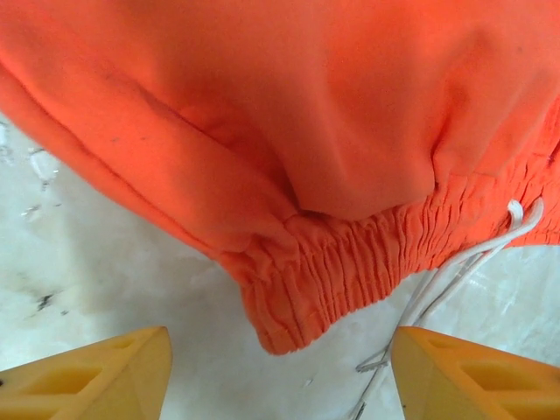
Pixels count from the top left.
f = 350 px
Prompt: Which side border of the image, right or left, has more space between it and the white drawstring at [490, 244]?
a: left
b: right
Response: a

Prompt: If I push the white drawstring at [490, 244] from its right side, will it move away from the centre or toward the centre of the photo?
a: away from the centre
b: toward the centre
Response: b

